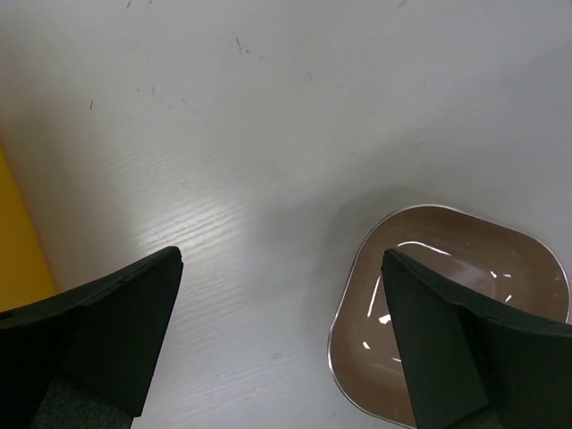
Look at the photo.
The brown plate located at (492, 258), left of the hand or right of it?
Right.

In the direction the gripper is pointing, how far off is the brown plate? No need to be exact.
Approximately 5 cm.

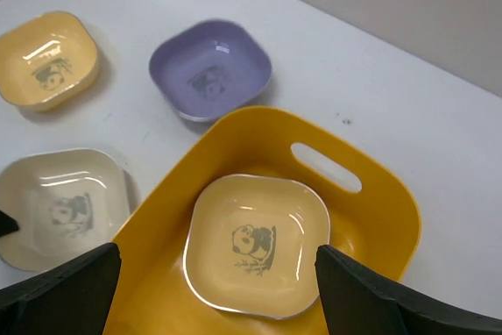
The lavender plate located at (210, 69), left of the hand or right of it?
Left.

In the direction the gripper is pointing, how far off is the lavender plate located at (210, 69)? No need to be exact.
Approximately 38 cm.

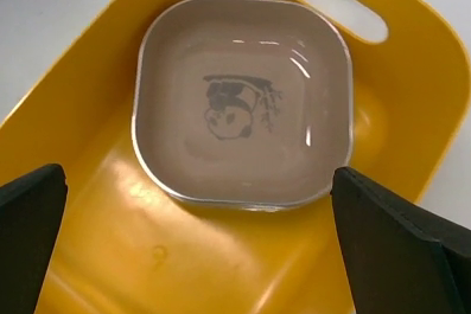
The beige plate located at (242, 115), left of the hand or right of it?
Right.

In the direction the gripper is pointing, how far off is the beige plate? No need to be exact.
Approximately 14 cm.

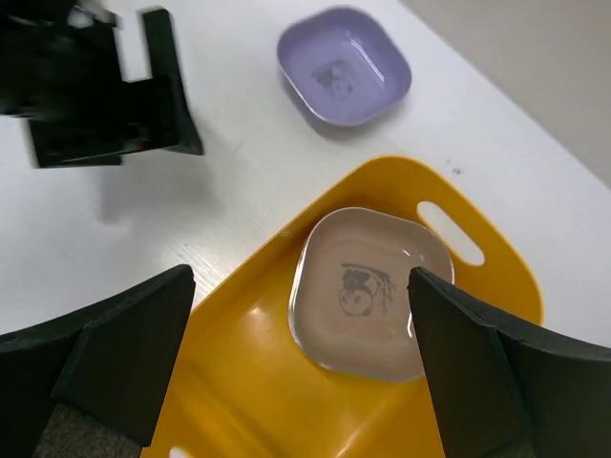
The lavender plate located at (340, 61), left of the hand or right of it?
Right.

In the direction the gripper is pointing, how far off is the beige plate located at (348, 307)? No need to be exact.
Approximately 9 cm.

